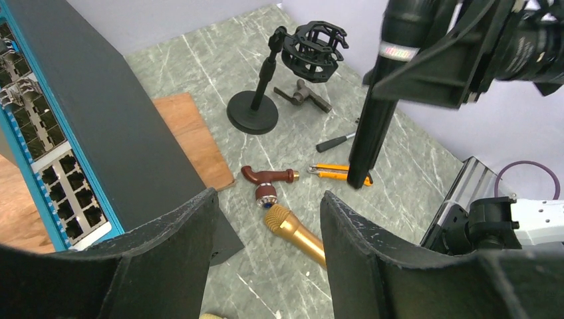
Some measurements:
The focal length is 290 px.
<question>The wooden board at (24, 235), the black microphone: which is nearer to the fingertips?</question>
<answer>Comparing the wooden board at (24, 235) with the black microphone, the fingertips are nearer to the black microphone.</answer>
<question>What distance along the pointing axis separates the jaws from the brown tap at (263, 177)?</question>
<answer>The remaining forward travel before the fingers are even with the brown tap at (263, 177) is 22.7 cm.</answer>
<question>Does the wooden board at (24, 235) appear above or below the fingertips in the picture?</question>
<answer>The wooden board at (24, 235) appears below the fingertips in the picture.</answer>
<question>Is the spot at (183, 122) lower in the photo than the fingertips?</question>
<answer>No.</answer>
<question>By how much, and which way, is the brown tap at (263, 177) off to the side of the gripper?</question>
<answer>Lining my fingers up with the brown tap at (263, 177) takes a sideways move of 2.8 cm left.</answer>
